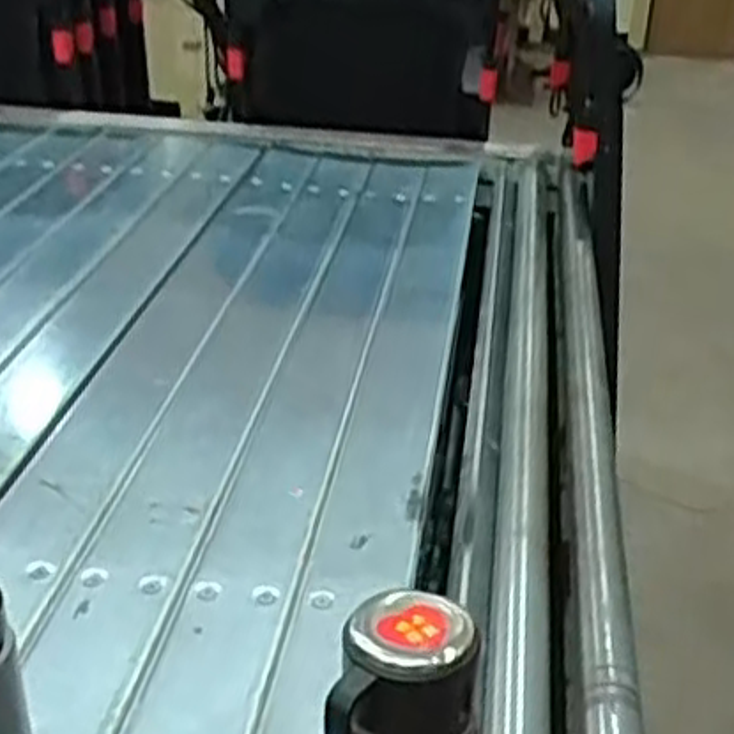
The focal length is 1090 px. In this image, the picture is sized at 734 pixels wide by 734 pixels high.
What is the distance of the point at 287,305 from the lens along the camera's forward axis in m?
1.414

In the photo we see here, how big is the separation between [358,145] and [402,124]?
0.092 m

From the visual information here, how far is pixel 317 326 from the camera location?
1.425 m

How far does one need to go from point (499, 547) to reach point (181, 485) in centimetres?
30.0

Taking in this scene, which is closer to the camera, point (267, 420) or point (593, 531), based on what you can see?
point (593, 531)

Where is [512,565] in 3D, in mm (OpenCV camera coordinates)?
(128, 175, 947)

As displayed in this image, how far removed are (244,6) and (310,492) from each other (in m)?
1.060

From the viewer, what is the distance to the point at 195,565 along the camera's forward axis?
92.7cm

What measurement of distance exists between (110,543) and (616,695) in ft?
1.460

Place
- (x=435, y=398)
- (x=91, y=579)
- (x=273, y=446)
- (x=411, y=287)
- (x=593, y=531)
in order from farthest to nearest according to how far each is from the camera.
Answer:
(x=411, y=287)
(x=435, y=398)
(x=273, y=446)
(x=593, y=531)
(x=91, y=579)

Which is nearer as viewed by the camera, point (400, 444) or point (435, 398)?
point (400, 444)

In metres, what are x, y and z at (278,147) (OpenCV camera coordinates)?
(-0.148, -0.368, 1.865)

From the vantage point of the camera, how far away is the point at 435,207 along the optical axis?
1722 millimetres

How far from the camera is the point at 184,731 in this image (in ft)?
2.507

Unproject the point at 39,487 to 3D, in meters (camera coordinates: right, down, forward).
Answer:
(-0.300, 0.111, 1.007)

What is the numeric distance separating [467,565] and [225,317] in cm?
52.7

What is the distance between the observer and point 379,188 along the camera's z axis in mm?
1790

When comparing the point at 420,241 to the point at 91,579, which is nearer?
the point at 91,579

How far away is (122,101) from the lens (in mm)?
2106

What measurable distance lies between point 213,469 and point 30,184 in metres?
0.876

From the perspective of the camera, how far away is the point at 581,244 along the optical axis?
5.101 feet

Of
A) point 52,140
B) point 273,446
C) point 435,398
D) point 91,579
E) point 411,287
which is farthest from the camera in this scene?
point 52,140

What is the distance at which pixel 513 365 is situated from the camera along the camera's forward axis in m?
1.271
